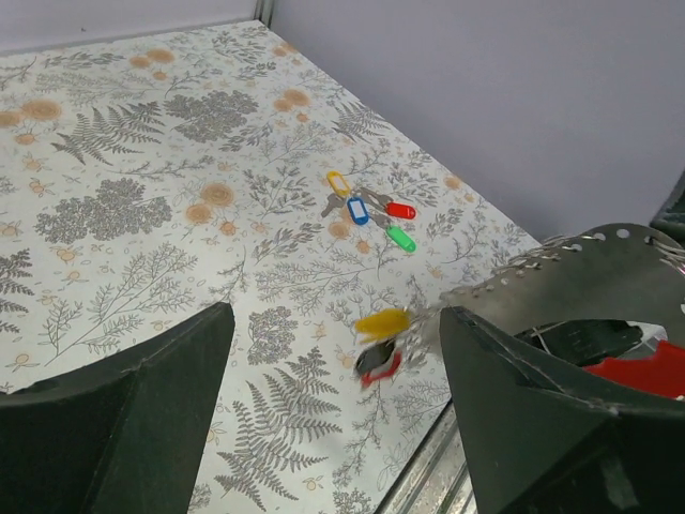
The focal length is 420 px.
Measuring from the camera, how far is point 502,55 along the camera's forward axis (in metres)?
0.646

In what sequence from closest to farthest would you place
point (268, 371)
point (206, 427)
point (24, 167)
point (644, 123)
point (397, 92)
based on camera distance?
point (206, 427) < point (268, 371) < point (24, 167) < point (644, 123) < point (397, 92)

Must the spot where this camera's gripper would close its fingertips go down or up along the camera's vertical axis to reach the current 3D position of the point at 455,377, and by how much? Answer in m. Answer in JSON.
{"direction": "down", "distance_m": 0.019}

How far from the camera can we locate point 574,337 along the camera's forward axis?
39.8cm

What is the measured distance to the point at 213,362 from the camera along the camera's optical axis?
12.8cm

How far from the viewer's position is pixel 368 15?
0.741 meters

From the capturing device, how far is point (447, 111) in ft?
2.430

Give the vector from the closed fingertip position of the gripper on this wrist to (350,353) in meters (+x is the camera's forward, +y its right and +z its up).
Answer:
(0.303, 0.010, -0.081)

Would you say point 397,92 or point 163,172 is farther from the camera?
point 397,92

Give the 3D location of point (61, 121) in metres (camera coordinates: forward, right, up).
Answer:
(0.508, -0.350, 0.174)

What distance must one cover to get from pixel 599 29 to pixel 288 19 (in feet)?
1.879

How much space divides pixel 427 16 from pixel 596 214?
429mm

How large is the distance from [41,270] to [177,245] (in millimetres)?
127

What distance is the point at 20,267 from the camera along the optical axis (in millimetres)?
389

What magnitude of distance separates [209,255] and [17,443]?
1.408ft

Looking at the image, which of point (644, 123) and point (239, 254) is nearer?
point (239, 254)

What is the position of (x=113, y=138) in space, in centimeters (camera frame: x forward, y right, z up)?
(52.0, -29.2, 15.6)

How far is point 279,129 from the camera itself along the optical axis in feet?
2.108

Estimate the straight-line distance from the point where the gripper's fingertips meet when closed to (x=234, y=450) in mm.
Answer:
271

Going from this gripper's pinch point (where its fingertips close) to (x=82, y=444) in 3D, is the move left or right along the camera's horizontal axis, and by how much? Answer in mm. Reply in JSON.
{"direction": "left", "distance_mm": 38}

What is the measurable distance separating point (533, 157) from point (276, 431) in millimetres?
591

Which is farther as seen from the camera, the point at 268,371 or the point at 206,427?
the point at 268,371

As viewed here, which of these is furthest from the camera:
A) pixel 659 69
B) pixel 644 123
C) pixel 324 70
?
pixel 324 70

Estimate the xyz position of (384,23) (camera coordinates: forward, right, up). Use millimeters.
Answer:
(731, 70, 424)

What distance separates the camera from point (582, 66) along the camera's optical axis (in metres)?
0.591

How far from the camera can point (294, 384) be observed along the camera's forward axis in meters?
0.411

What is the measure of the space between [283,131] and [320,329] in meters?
0.339
